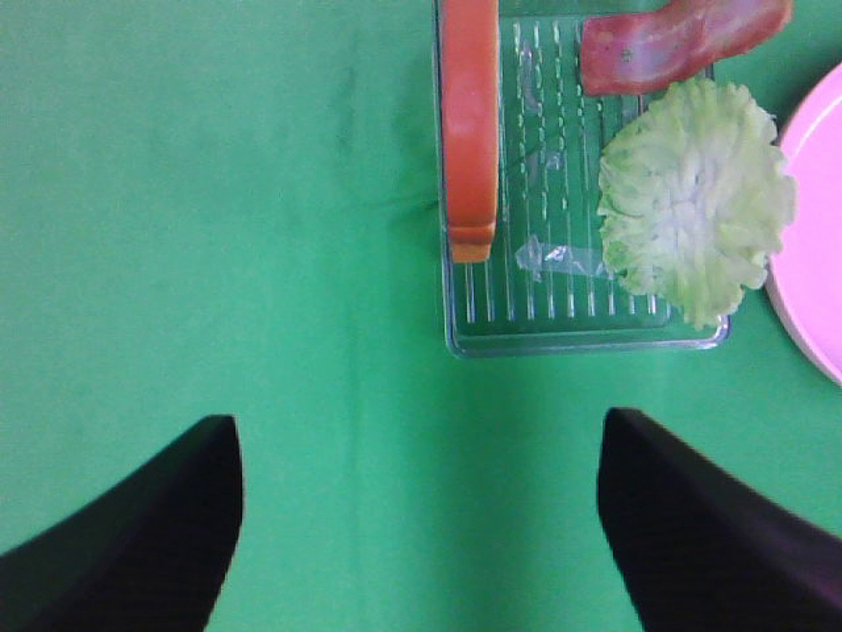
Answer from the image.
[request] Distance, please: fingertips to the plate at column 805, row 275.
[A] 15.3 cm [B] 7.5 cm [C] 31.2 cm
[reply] C
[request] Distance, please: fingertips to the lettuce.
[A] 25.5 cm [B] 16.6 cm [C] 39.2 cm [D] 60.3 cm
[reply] A
